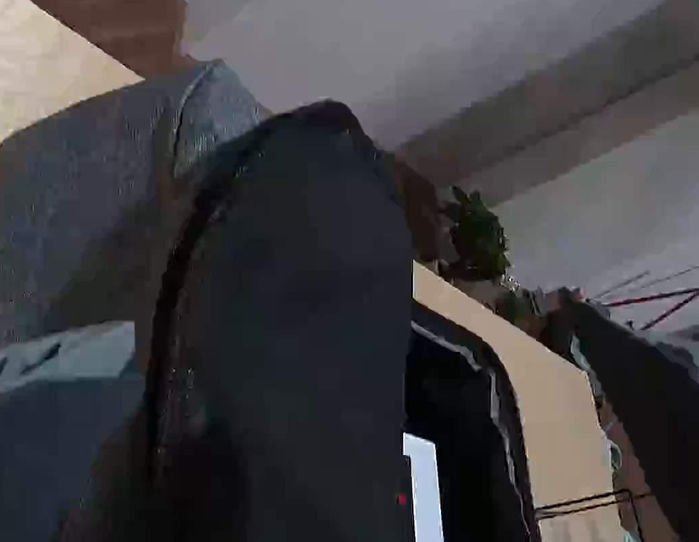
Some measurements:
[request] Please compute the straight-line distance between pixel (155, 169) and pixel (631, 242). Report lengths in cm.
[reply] 277.6 centimetres
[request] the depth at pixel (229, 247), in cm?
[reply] 20.0 centimetres
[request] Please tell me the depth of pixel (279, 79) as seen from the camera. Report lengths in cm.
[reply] 181.6 centimetres
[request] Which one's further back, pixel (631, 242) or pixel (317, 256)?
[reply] pixel (631, 242)
